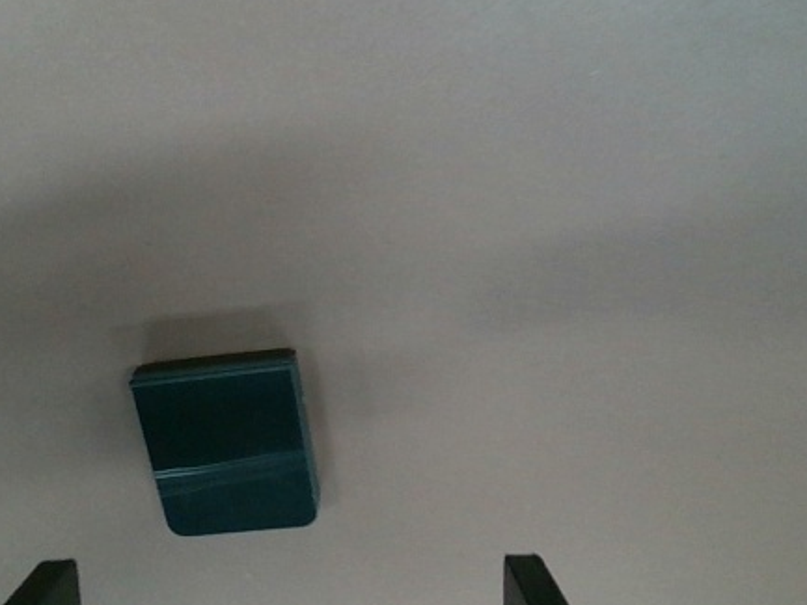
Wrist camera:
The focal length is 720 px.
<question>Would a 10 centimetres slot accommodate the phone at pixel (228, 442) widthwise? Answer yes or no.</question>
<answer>Yes.</answer>
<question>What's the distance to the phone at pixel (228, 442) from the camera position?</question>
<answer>Around 0.315 metres.</answer>
